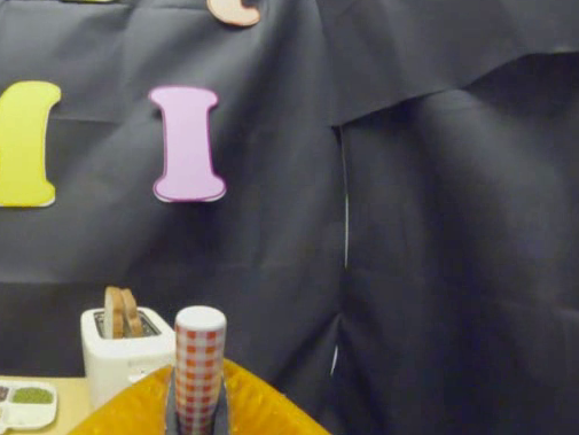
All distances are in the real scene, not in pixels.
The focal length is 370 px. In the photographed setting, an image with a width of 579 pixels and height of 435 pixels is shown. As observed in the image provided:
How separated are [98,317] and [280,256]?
1.562 ft

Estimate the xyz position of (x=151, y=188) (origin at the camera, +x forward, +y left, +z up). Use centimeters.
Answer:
(72.4, 28.1, 6.9)

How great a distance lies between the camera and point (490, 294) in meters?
0.57

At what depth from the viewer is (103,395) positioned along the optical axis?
346mm

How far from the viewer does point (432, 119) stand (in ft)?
2.28

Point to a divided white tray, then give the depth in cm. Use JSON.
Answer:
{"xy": [7, 404], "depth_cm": 35.1}

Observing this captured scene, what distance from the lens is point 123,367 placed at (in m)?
0.36

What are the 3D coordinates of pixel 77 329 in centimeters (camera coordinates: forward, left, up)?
(60.9, 40.5, -26.0)

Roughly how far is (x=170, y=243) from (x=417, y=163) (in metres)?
0.56

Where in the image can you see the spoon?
(200, 373)

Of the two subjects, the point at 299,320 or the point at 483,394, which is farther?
the point at 299,320

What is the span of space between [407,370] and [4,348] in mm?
840

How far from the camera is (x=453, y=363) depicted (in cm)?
61.5

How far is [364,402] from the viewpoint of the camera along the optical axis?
0.80 m

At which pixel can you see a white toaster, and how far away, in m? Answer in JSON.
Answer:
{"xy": [124, 350], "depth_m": 0.369}

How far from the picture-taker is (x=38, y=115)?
23.57 inches

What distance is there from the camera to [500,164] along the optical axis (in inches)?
22.31

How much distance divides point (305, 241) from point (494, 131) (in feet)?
1.73

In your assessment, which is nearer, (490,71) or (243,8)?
(490,71)
